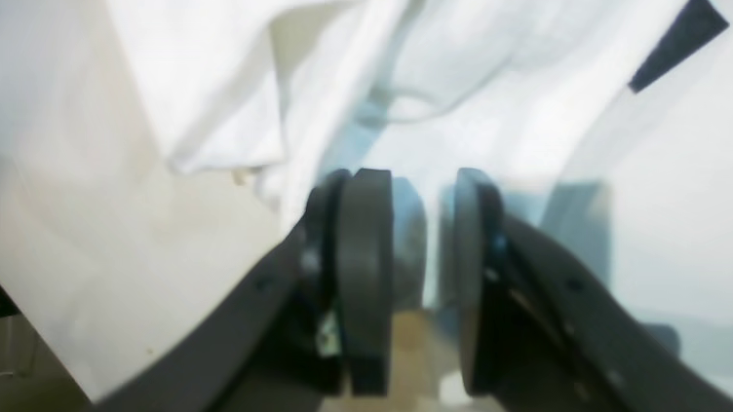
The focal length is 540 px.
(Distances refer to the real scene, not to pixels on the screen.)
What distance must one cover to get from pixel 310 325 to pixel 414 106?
2.18 inches

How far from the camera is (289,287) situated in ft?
0.28

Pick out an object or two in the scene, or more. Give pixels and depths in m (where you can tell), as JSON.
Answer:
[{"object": "shirt", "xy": [293, 11]}, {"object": "small black tag", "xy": [679, 37], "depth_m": 0.101}]

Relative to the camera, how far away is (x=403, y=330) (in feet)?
0.47

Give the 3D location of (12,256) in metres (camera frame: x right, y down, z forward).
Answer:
(-0.128, 0.019, 0.217)

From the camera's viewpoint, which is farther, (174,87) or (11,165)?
(11,165)

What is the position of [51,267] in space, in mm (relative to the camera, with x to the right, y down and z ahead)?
(-110, 22, 208)

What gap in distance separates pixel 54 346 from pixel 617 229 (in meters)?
0.20

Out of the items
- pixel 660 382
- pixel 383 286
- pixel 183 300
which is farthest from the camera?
pixel 183 300

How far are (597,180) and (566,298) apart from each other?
0.05 metres

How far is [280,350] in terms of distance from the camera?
0.259ft

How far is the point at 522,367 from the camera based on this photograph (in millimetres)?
83

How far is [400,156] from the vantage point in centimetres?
12.2

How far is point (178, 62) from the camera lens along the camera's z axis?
0.12m

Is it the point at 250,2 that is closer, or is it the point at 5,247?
the point at 250,2

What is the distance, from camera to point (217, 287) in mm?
174

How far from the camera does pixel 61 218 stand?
20.1cm
